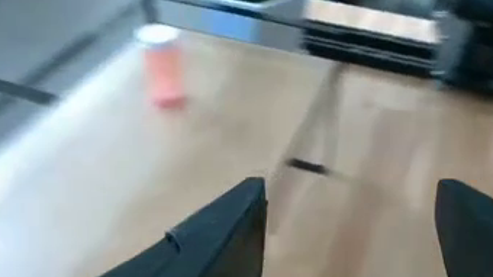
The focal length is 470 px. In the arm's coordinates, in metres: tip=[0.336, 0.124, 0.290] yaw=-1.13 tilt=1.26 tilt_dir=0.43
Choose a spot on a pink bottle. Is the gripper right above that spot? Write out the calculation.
Pink bottle: pixel (158, 36)
Going straight down, the gripper lands: below the picture
Error right in the picture ≈ -0.129 m
Error up in the picture ≈ 0.243 m
Picture right, in the arm's axes = (cos(yaw), sin(yaw)) = (cos(-1.13), sin(-1.13)) = (0.427, -0.904)
Picture up, in the arm's axes = (-sin(yaw), cos(yaw)) = (0.904, 0.427)
Move = error right × picture right + error up × picture up = -0.129 × (0.427, -0.904) + 0.243 × (0.904, 0.427) = (0.165, 0.220) m
Target = tip + move = (0.336, 0.124) + (0.165, 0.220) = (0.501, 0.344) m
Length of the move = √(0.165² + 0.220²) = 0.275 m
Lined up (within 0.02 m)? 0.275 ≥ 0.02, so no
